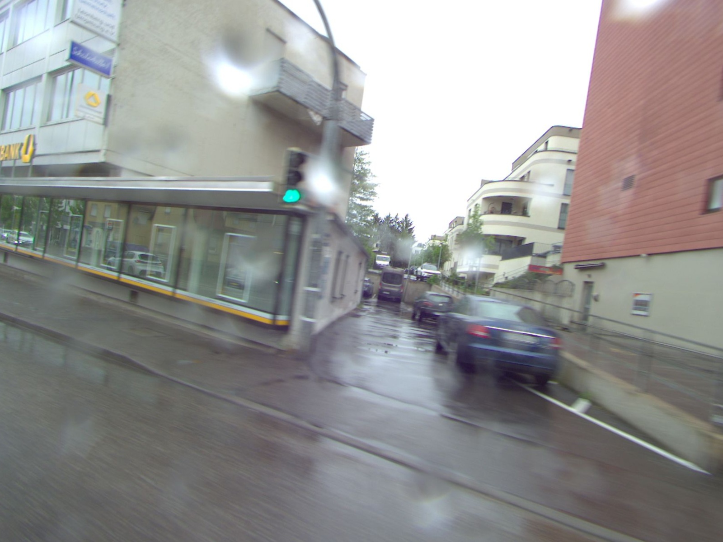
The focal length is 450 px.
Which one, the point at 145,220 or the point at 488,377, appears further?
the point at 145,220

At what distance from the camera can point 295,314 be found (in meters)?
7.98

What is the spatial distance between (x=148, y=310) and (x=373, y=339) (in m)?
5.55

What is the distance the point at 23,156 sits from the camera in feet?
45.5

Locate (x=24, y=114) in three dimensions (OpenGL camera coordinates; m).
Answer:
(-13.38, 5.97, -17.99)

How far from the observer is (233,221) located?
10.3 metres

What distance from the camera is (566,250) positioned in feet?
85.4

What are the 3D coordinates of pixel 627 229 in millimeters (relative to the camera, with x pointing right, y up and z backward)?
(11695, 1747, -19555)

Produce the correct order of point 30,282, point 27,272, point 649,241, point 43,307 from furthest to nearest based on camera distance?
point 649,241
point 27,272
point 30,282
point 43,307

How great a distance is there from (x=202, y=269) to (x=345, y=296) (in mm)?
6763

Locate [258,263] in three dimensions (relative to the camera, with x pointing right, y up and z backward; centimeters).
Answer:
(-225, 15, -976)

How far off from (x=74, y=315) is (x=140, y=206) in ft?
9.38

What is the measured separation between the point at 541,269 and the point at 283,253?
2222 cm

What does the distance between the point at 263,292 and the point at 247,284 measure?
940 mm

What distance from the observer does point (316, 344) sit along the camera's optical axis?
29.7 ft

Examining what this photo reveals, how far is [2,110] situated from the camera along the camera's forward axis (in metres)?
18.6

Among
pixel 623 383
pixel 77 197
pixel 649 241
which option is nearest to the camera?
pixel 623 383

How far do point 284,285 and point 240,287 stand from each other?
0.92 meters

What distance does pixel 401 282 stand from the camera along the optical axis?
1426 inches

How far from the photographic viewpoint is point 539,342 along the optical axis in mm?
7336

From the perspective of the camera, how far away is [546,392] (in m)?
7.65

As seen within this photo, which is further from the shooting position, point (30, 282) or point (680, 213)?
point (680, 213)

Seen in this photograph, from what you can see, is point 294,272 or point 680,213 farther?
point 680,213
